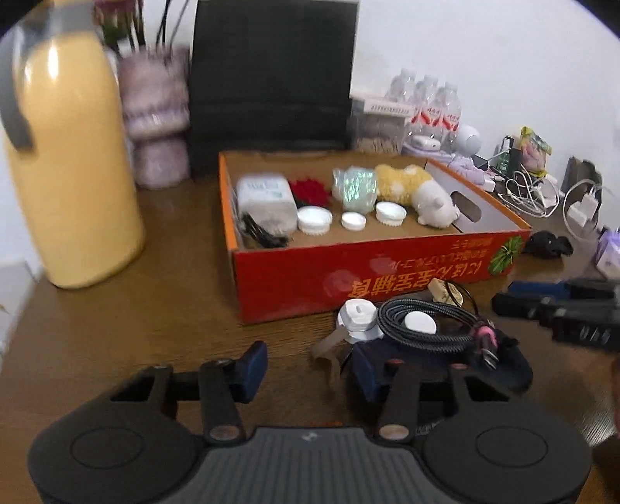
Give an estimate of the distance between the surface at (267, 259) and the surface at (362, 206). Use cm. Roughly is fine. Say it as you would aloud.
twenty-one centimetres
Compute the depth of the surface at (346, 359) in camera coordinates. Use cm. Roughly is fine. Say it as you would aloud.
twenty centimetres
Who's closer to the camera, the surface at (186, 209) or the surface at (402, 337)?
the surface at (402, 337)
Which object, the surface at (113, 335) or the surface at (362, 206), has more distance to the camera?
the surface at (362, 206)
